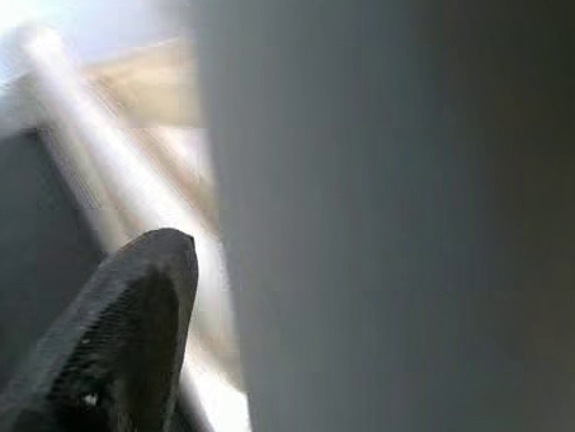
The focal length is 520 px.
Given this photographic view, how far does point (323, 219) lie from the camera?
72 mm

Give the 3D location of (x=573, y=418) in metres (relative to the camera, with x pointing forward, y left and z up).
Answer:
(0.058, -0.031, -0.022)

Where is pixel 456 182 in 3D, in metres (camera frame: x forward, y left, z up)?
(0.050, -0.016, 0.003)

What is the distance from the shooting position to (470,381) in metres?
0.07

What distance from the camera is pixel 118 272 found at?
0.08 metres

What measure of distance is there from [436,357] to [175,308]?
3.8cm

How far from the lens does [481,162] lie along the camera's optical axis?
0.163 ft

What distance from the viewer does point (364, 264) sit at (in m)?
0.07

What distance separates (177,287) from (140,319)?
0.049 feet

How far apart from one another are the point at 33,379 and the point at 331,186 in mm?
46

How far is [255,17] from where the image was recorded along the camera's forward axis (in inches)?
3.87

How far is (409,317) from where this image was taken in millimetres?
64

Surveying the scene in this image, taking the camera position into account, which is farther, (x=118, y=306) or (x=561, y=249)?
(x=118, y=306)

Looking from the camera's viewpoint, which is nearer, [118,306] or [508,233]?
[508,233]

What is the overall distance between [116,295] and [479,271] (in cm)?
4.9

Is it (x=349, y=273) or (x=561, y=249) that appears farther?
(x=349, y=273)

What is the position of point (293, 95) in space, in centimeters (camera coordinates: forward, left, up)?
(9.6, -0.1, 2.3)

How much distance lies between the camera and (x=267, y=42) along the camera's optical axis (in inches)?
3.86

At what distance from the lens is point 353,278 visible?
67 mm
